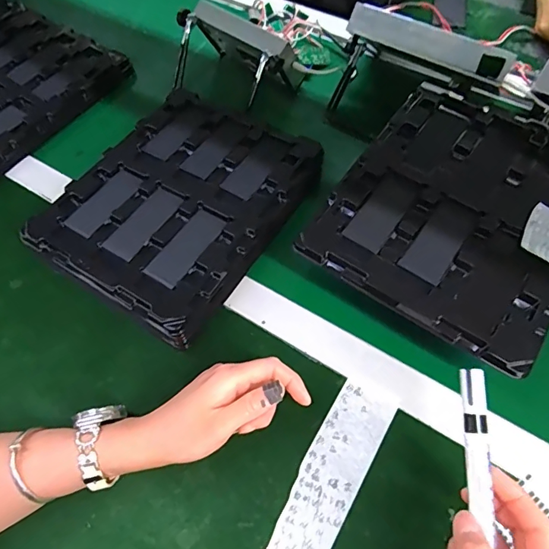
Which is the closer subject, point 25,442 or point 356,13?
point 25,442

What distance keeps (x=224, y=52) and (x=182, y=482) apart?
22.52 inches

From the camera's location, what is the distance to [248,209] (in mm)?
472

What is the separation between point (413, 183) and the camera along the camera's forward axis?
0.453m

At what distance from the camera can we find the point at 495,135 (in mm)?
488

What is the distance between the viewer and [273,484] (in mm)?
381

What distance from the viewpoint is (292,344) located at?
0.446 meters

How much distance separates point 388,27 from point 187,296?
39.6 cm

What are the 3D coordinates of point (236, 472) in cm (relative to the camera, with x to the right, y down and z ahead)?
(-3.4, 17.2, 38.7)

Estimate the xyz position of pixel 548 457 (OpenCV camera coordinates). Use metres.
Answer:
(0.232, 0.156, 0.393)

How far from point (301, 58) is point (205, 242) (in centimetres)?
33.0

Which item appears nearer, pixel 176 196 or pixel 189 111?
pixel 176 196

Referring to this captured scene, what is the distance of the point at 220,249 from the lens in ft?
1.455

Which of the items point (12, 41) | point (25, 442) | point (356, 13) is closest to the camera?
point (25, 442)

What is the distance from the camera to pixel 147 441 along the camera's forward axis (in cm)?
33.9

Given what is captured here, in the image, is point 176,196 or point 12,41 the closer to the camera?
point 176,196

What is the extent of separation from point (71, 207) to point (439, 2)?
635 millimetres

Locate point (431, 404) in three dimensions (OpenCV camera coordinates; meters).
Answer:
(0.140, 0.117, 0.411)

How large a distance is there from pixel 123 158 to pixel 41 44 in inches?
11.84

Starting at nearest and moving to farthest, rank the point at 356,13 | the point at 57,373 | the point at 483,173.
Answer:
the point at 57,373 → the point at 483,173 → the point at 356,13

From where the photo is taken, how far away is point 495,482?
1.011 feet

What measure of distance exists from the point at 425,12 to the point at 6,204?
2.034 ft

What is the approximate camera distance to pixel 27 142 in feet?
1.816
